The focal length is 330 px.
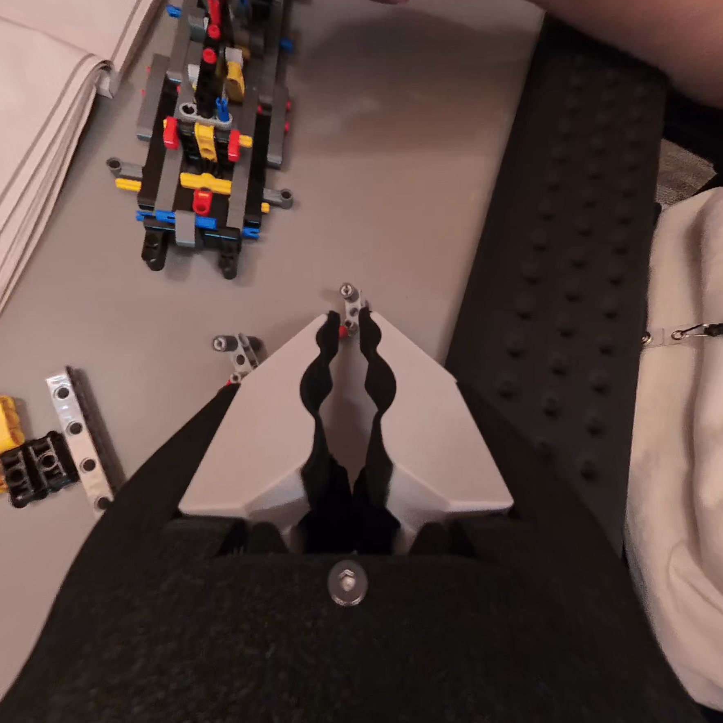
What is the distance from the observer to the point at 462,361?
16.5 cm

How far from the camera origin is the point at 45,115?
15.2 centimetres

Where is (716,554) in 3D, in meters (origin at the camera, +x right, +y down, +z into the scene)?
(0.189, 0.103, 0.183)

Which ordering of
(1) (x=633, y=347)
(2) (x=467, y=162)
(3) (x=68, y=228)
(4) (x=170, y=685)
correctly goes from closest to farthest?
1. (4) (x=170, y=685)
2. (3) (x=68, y=228)
3. (1) (x=633, y=347)
4. (2) (x=467, y=162)

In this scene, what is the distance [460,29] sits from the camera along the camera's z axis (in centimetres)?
23.7

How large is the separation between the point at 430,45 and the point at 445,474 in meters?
0.294

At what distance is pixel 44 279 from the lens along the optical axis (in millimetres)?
148

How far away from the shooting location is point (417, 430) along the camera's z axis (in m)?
0.082

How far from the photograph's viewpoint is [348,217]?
7.31 inches

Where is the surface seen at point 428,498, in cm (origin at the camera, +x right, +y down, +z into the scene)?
(1.3, 2.7, 6.7)

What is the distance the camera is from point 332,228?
7.18 inches

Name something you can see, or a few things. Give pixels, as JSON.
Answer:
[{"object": "red pin", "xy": [343, 332]}]

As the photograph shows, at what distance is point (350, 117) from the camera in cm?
20.1

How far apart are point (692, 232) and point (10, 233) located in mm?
390

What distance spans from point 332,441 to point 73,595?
111 mm

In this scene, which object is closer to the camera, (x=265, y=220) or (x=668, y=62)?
(x=265, y=220)

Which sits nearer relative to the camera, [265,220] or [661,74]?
[265,220]

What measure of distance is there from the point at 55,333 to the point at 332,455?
0.136 m
